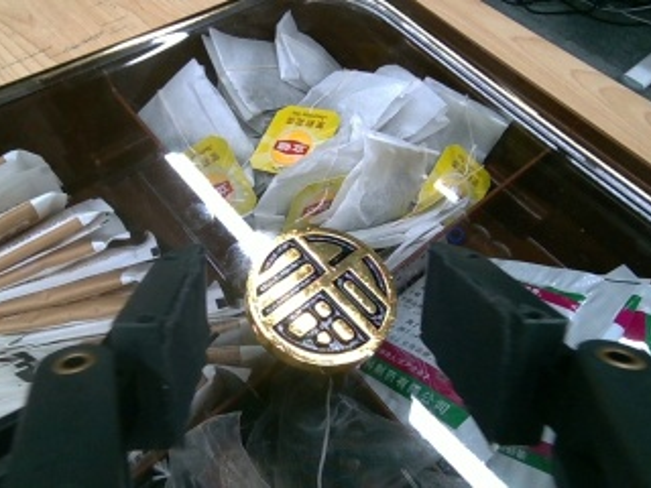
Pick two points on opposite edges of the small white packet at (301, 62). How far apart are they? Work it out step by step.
Real size ≈ 2.7 cm
Edges: (277, 37), (319, 81)
Size in pixels = √((319 - 277)² + (81 - 37)²) = 61 px
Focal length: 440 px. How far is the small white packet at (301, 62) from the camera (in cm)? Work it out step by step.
Depth = focal length · real size / size in pixels = 440 · 2.7 / 61 = 19.5 cm
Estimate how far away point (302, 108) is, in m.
0.17
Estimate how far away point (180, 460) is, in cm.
10.4
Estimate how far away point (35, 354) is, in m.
0.12
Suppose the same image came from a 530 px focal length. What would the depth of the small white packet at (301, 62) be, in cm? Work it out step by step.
Depth = focal length · real size / size in pixels = 530 · 2.7 / 61 = 23.5 cm
